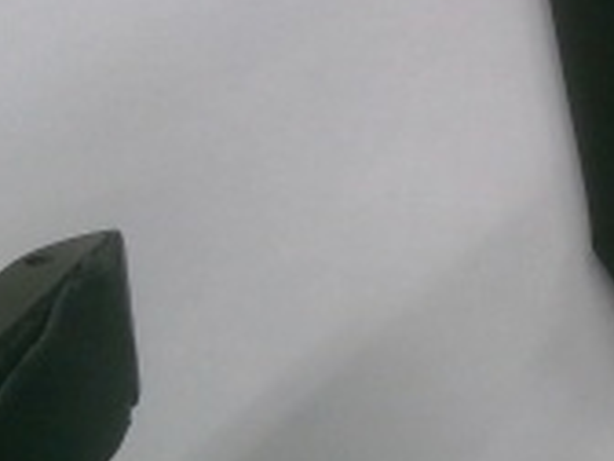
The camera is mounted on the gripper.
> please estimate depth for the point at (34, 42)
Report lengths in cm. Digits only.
18.3
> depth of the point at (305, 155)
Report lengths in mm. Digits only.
168
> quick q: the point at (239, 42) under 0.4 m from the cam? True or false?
true
